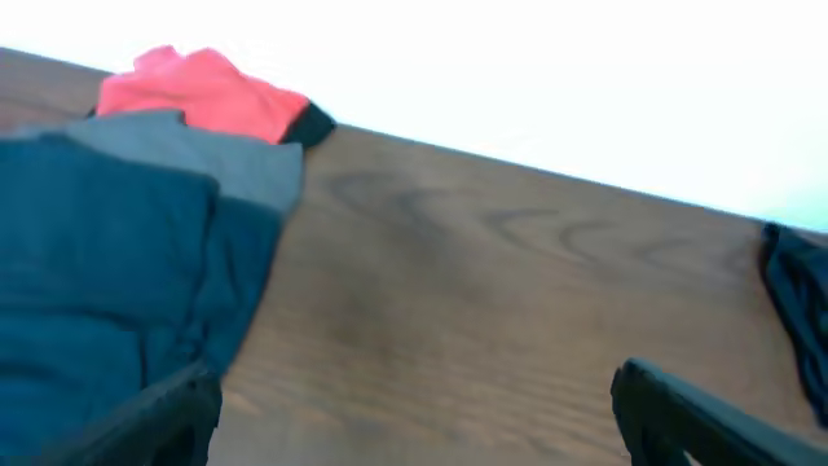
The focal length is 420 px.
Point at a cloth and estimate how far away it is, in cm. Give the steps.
Location: (230, 104)
Edge pixels: (212, 130), (224, 57)
Apparent size = sqrt((224 - 212)**2 + (130 - 57)**2) = 74 px
Real size ~ 8.1 cm
Depth = focal length * real size / apparent size = 420 * 8.1 / 74 = 46.0 cm
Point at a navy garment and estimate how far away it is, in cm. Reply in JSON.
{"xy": [136, 253], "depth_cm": 36.6}
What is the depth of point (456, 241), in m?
0.486
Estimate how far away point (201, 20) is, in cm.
43.7
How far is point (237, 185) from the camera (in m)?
0.430
